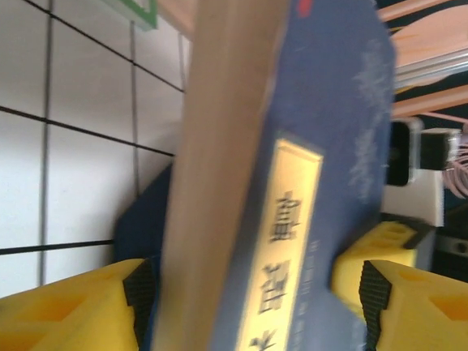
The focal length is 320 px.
Q: What planar nudge makes the fingers point straight at the book at pixel (280,170)? Use mm. Reply in plain English.
A: Needs 7mm to the right and 26mm up to point at the book at pixel (280,170).
Q: If the hand keeps moving straight where it points, how far until the fingertips are level with the book at pixel (280,170)? Use mm. Tell me briefly.
A: Estimated 16mm.
